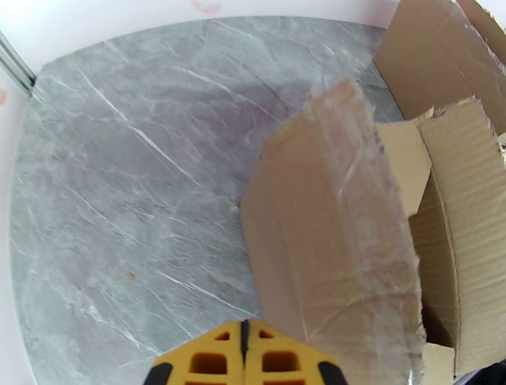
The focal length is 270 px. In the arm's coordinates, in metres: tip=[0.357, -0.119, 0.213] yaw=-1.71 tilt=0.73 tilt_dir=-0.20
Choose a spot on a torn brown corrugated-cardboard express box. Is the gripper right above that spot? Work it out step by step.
Torn brown corrugated-cardboard express box: pixel (432, 59)
Spot straight below the gripper: (237, 286)
Error right in the picture ≈ 0.244 m
Error up in the picture ≈ 0.260 m
Picture right, in the arm's axes = (cos(yaw), sin(yaw)) = (cos(-1.71), sin(-1.71)) = (-0.139, -0.990)
Picture up, in the arm's axes = (-sin(yaw), cos(yaw)) = (0.990, -0.139)
Move = error right · picture right + error up · picture up = 0.244 · (-0.139, -0.990) + 0.260 · (0.990, -0.139) = (0.223, -0.278) m
Goal = tip + move = (0.357, -0.119) + (0.223, -0.278) = (0.580, -0.397) m
Distance to move = √(0.223² + (-0.278)²) = 0.356 m
Lined up (within 0.02 m)? 0.356 ≥ 0.02, so no
